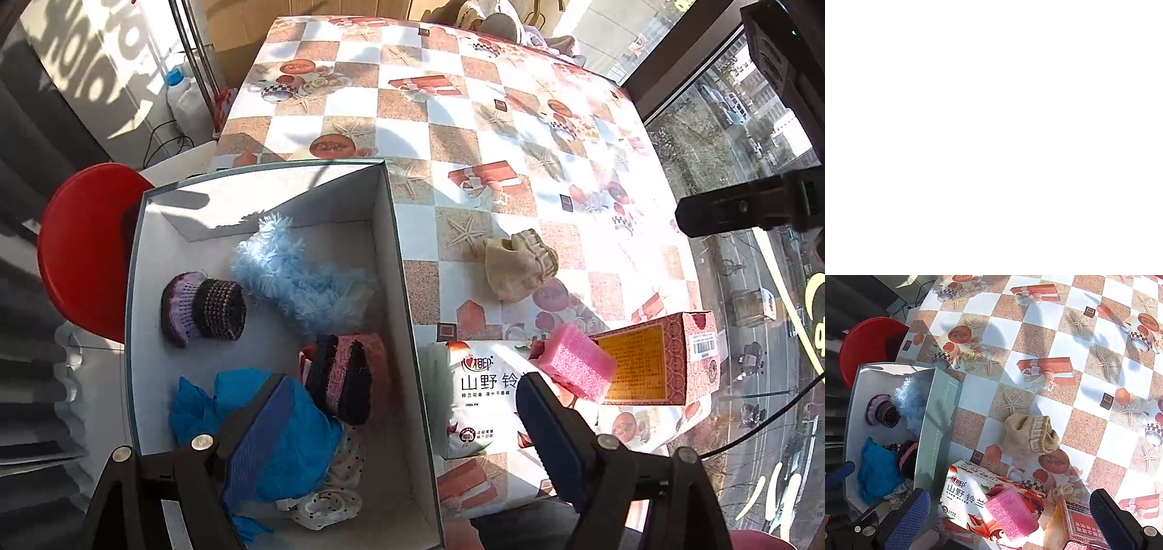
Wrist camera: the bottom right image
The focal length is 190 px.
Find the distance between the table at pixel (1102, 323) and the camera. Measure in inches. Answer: 11.6 in
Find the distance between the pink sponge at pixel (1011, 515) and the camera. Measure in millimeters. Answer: 225 mm
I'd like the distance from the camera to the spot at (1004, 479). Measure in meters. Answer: 0.295 m
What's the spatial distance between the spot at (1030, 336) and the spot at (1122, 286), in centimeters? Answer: 25.0 cm
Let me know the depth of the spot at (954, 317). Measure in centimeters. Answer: 37.3 cm
